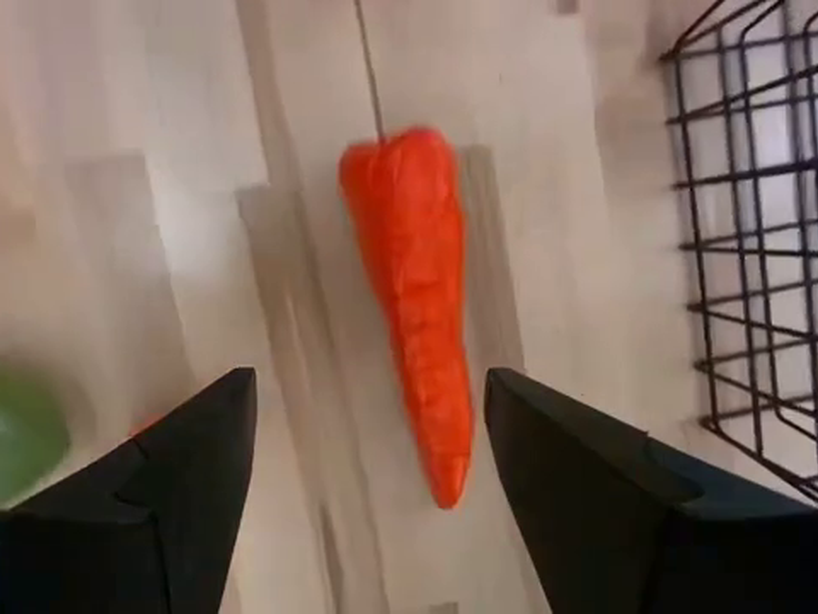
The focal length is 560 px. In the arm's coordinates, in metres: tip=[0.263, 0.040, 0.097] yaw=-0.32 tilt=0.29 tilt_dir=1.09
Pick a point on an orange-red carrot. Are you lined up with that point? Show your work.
Orange-red carrot: at (397, 171)
Going straight down, the gripper lands at: (346, 331)
Gap right in the picture ≈ 0.013 m
Gap up in the picture ≈ 0.056 m
Picture right, in the arm's axes = (cos(yaw), sin(yaw)) = (cos(-0.32), sin(-0.32)) = (0.949, -0.315)
Picture up, in the arm's axes = (-sin(yaw), cos(yaw)) = (0.315, 0.949)
Move = gap right * picture right + gap up * picture up = 0.013 * (0.949, -0.315) + 0.056 * (0.315, 0.949) = (0.030, 0.049) m
New position = tip + move = (0.263, 0.040) + (0.030, 0.049) = (0.293, 0.089) m
Distance to move = sqrt(0.030^2 + 0.049^2) = 0.057 m
Lined up (within 0.02 m)? 0.057 >= 0.02, so no
